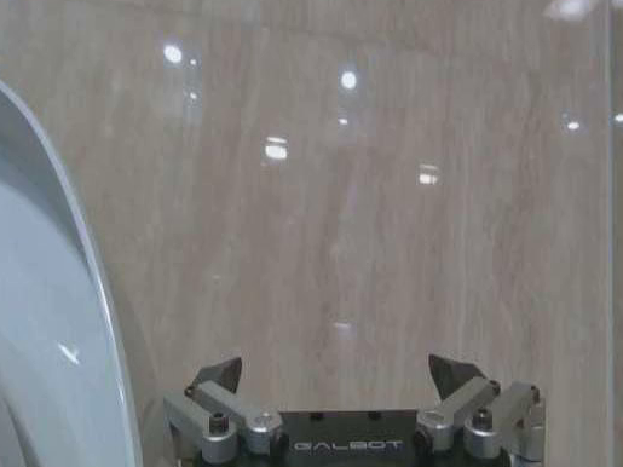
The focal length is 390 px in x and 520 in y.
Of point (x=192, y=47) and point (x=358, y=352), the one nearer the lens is point (x=358, y=352).
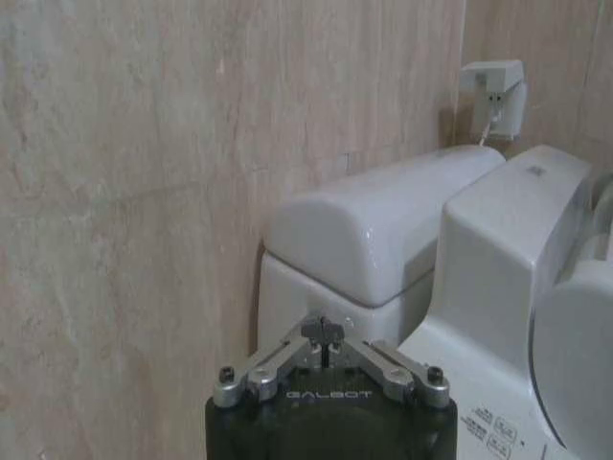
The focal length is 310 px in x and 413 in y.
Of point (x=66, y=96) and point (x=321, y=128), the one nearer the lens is point (x=66, y=96).
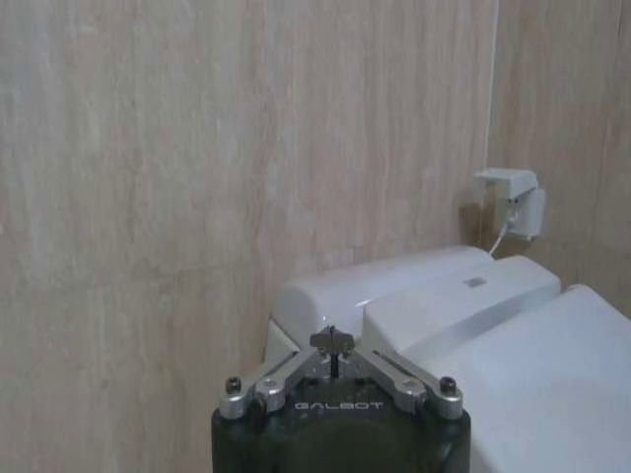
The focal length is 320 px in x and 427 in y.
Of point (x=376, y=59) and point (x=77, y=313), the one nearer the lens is point (x=77, y=313).
